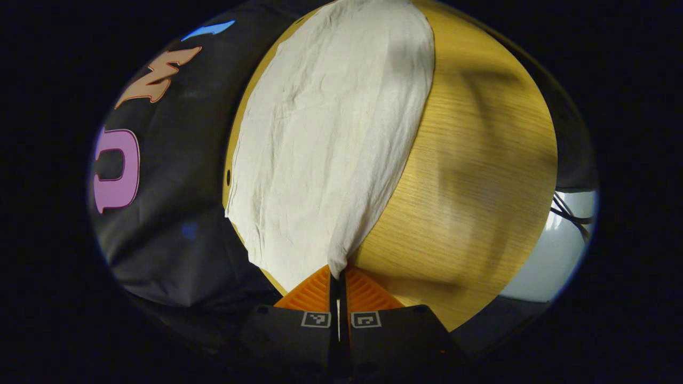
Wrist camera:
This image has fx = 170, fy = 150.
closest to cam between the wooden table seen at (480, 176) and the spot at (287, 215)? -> The wooden table seen at (480, 176).
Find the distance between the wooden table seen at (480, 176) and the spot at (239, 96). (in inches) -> 26.5 inches.
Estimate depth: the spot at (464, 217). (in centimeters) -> 7.6 centimeters.
